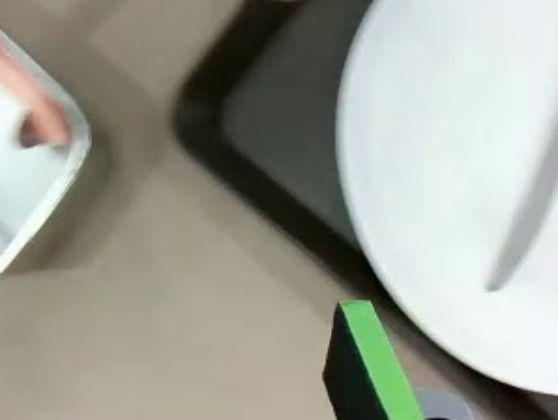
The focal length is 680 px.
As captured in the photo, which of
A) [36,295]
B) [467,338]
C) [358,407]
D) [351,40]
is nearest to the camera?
[358,407]

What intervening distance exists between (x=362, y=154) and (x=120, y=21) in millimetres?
179

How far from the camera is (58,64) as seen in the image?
16.29 inches

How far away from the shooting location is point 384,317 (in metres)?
0.355

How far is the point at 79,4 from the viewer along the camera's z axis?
1.358ft

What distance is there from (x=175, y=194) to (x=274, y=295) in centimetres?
8.3

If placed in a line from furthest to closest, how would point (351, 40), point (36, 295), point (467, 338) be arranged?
point (36, 295) > point (351, 40) > point (467, 338)

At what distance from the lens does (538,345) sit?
32.0 centimetres

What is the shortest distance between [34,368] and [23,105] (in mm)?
167

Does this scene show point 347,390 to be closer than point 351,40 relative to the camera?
Yes

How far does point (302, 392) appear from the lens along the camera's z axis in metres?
0.365

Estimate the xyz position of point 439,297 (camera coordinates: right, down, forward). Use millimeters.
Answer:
(81, 44, 333)

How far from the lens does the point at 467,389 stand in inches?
13.51

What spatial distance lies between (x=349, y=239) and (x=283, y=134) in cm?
6.8

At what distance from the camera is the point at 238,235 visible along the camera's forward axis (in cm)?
38.0

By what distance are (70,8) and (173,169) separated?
134 millimetres

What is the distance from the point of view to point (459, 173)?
1.122 ft

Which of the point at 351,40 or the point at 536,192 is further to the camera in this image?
the point at 351,40

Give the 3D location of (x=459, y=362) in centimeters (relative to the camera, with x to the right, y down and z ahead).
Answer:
(9.7, 8.1, 34.6)

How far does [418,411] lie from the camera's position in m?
0.117

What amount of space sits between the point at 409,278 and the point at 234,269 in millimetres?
100

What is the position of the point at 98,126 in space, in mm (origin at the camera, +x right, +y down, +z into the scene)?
(-111, -51, 404)

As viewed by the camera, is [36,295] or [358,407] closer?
[358,407]
